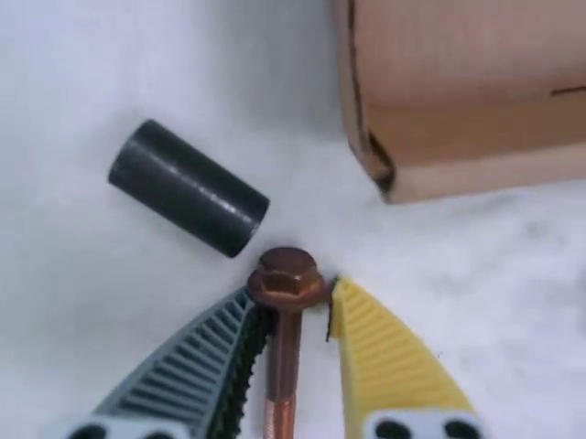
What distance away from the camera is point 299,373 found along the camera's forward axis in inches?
5.51

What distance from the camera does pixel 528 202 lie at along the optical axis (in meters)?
0.114

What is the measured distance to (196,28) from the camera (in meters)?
0.104

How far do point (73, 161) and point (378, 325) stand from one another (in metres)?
0.095

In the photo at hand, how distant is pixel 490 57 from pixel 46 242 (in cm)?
13.6

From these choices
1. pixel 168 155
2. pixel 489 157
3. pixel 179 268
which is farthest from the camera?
pixel 179 268

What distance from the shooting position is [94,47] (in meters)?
0.107

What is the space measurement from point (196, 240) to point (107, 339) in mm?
50

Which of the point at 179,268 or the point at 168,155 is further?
the point at 179,268

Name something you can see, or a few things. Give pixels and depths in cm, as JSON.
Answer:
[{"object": "coppery metal bolt", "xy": [285, 283], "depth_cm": 10.8}]

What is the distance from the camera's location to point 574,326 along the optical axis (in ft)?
0.419

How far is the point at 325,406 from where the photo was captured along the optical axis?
144mm

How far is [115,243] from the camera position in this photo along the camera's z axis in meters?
0.127

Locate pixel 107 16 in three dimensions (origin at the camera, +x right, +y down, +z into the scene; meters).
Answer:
(-0.047, -0.051, 0.104)

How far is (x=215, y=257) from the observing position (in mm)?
126

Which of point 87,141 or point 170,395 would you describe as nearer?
point 170,395

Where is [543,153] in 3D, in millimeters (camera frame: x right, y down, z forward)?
(42, -11, 70)
